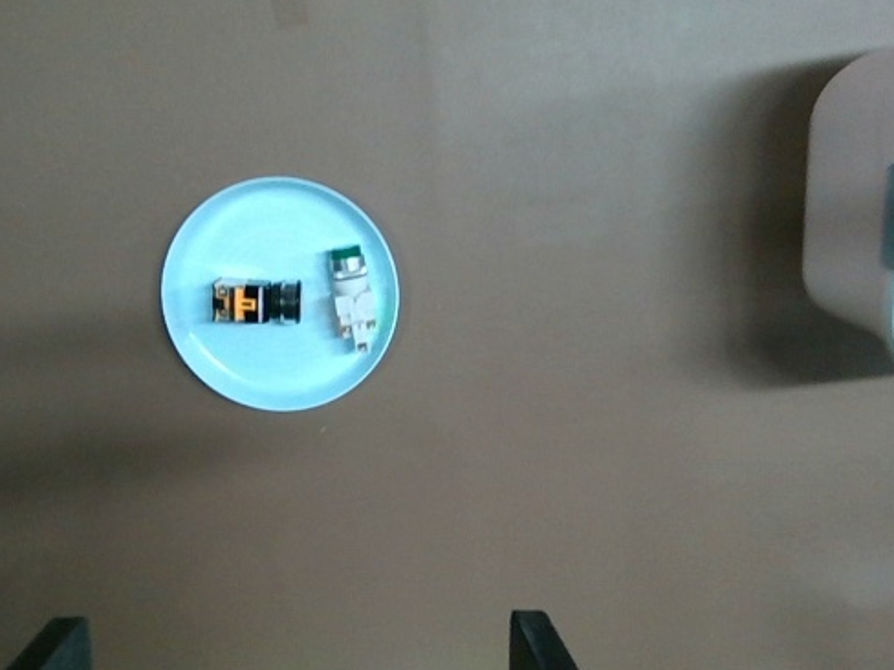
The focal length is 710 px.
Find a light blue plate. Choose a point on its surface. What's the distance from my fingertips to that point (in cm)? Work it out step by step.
Where the fingertips would meet: at (305, 629), depth ≈ 16.4 cm
Light blue plate: at (273, 226), depth ≈ 55.1 cm
Forward = object depth − fingertip depth = 55.1 − 16.4 = 38.7 cm
Right of the fingertips ≈ -4.9 cm
Down from the fingertips ≈ -16.7 cm
Total distance = √(forward² + right² + down²) = √(38.7² + (-4.9)² + (-16.7)²) = 42.4 cm
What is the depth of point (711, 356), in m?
0.587
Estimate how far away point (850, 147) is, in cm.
46.8
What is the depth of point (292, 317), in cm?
55.0
